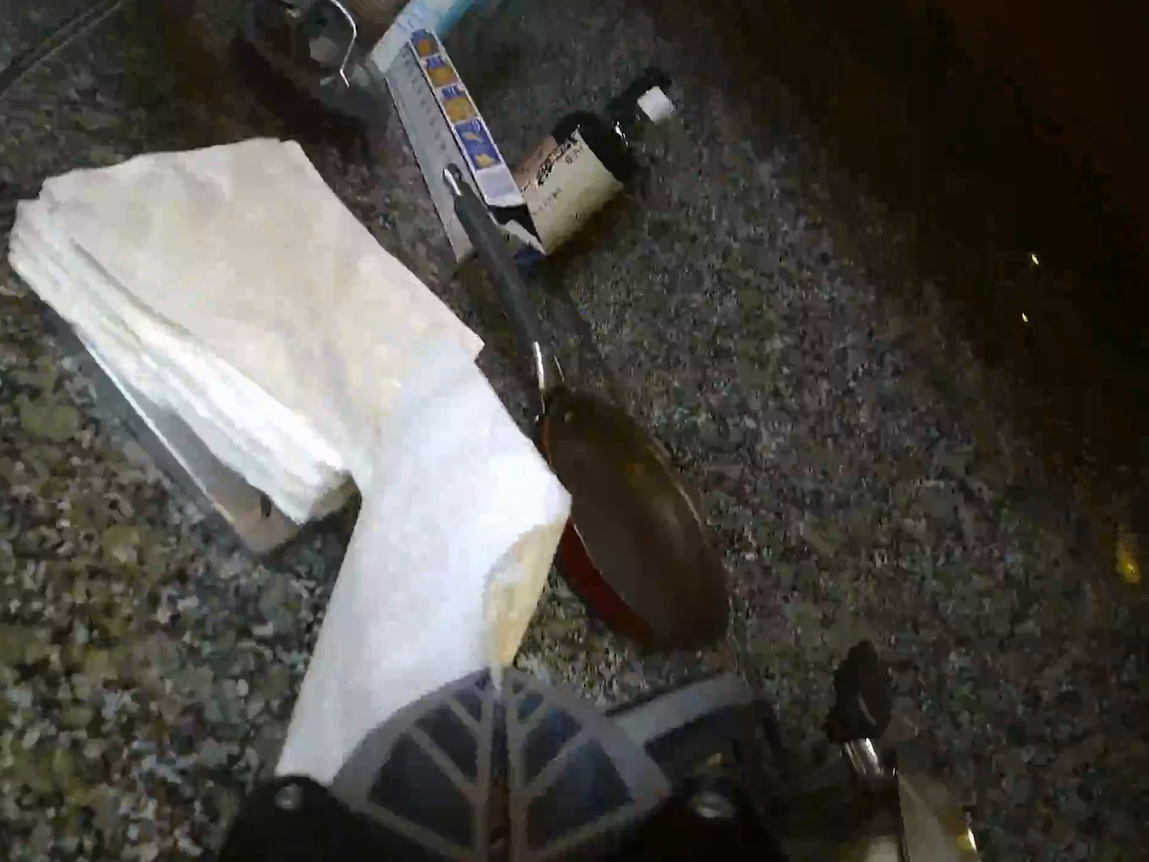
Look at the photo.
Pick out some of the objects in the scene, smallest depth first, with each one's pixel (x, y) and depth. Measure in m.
small red frying pan: [635, 545]; 0.443 m
dark bottle: [587, 158]; 0.506 m

